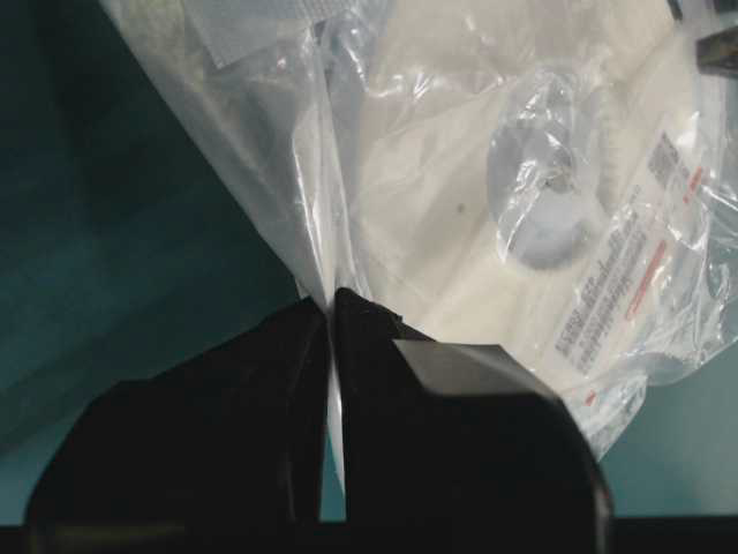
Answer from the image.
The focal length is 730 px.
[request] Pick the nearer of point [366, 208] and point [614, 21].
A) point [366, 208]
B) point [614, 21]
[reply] A)
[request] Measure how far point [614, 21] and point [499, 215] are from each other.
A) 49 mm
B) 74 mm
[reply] B)
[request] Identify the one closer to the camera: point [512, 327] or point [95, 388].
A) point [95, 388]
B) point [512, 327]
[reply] A)
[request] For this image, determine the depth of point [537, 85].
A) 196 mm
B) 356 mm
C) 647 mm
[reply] A)
